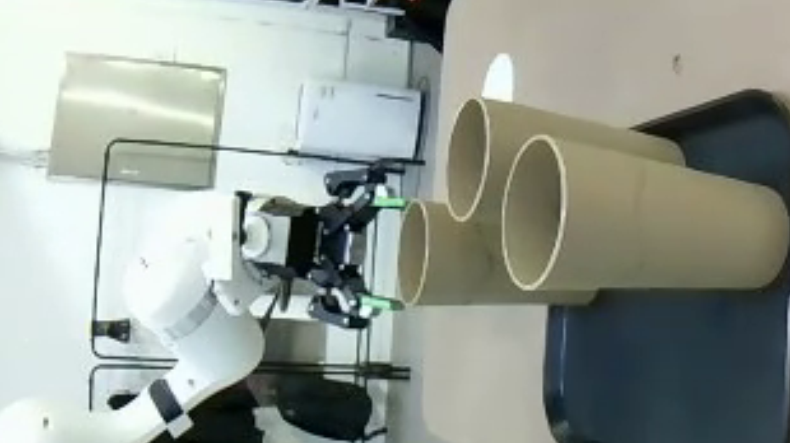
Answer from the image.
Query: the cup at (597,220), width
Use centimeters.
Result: 7.3
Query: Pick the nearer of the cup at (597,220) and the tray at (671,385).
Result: cup
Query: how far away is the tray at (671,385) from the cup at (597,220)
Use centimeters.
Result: 21.5
